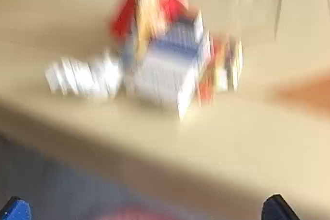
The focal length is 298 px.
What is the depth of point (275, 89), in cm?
31.1
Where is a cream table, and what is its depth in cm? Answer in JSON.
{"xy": [318, 157], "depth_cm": 24.4}
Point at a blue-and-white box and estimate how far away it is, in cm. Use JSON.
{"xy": [168, 66], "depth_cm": 29.4}
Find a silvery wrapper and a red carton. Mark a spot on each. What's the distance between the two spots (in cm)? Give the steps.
Silvery wrapper: at (81, 77), depth ≈ 29.2 cm
Red carton: at (175, 6), depth ≈ 31.9 cm
Difference across the image ≈ 13.0 cm
Depth difference = 31.9 - 29.2 = 2.7 cm
Distance = √(difference across the image² + depth difference²) = √(13.0² + 2.7²) = 13.3 cm
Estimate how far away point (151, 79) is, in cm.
29.2
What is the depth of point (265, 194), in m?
0.23
